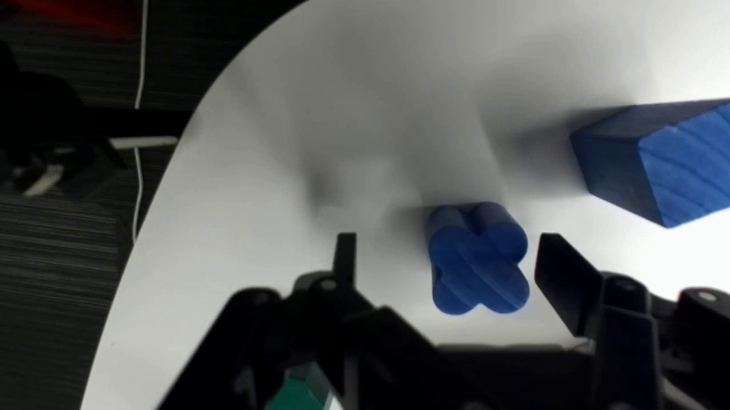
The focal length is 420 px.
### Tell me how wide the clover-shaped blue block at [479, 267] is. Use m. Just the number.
0.035

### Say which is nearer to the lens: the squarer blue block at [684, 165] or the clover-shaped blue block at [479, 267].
squarer blue block

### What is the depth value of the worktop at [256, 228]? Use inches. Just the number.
8.4

